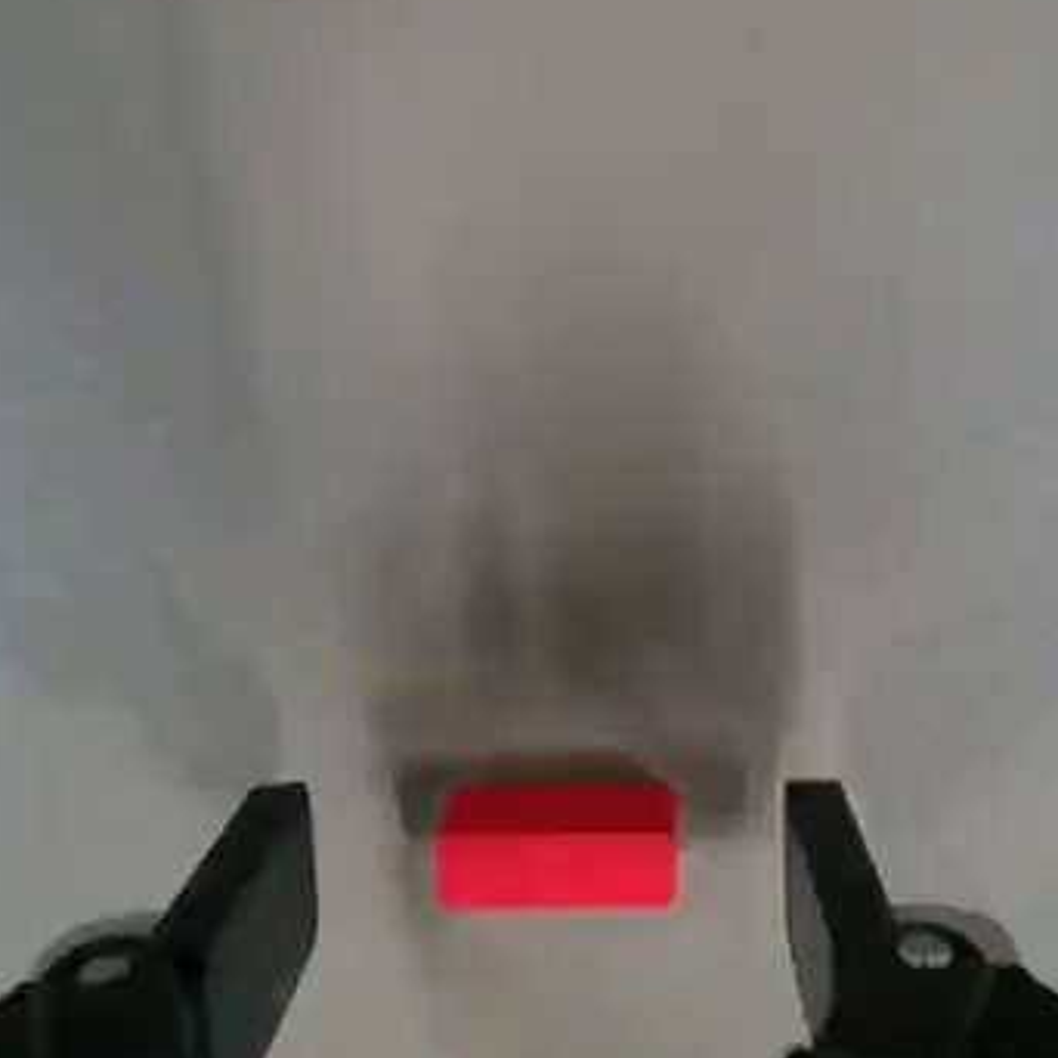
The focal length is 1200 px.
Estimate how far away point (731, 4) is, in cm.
14.0
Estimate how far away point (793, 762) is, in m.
0.162
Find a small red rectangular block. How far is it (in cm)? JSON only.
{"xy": [511, 846], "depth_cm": 15.6}
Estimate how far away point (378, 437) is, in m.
0.155
